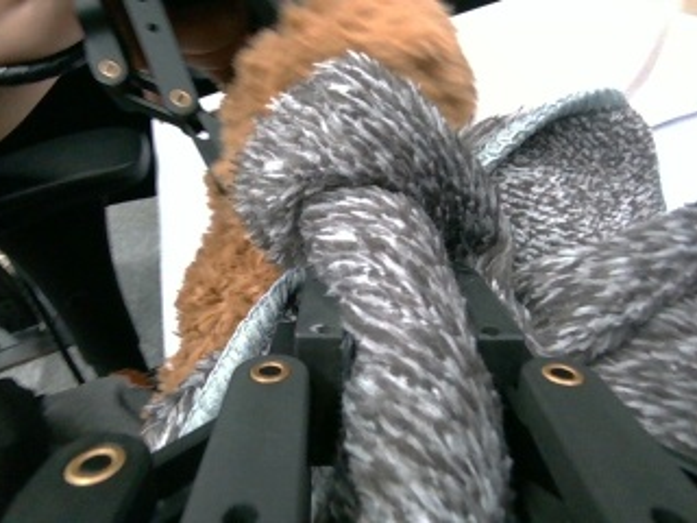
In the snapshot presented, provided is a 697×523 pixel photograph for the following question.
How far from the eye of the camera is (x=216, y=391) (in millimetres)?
87

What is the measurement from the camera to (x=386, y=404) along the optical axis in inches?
2.62

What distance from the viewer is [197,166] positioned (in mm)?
413

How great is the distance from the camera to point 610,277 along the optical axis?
0.324ft

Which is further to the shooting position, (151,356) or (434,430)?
(151,356)

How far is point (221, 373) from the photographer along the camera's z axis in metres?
0.089

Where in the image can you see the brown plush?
[360, 42]

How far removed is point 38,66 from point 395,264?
0.763 feet

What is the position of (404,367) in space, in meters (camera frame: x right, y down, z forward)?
(0.008, 0.015, 0.069)

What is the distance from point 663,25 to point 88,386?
0.590 m

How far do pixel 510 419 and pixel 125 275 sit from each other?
150.3cm

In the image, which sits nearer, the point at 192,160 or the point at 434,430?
the point at 434,430

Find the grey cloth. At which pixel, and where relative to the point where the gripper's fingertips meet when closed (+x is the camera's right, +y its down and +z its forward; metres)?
(393, 219), offset (0.001, -0.014, -0.028)

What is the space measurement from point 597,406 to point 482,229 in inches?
1.97

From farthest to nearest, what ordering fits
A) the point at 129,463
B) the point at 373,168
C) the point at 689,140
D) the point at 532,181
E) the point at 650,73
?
the point at 650,73 → the point at 689,140 → the point at 532,181 → the point at 373,168 → the point at 129,463

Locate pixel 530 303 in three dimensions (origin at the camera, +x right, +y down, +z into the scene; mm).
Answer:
(43, 10, 113)

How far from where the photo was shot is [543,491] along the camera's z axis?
0.209ft

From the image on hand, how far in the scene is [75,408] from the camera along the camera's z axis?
34.8 centimetres

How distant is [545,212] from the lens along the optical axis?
139mm
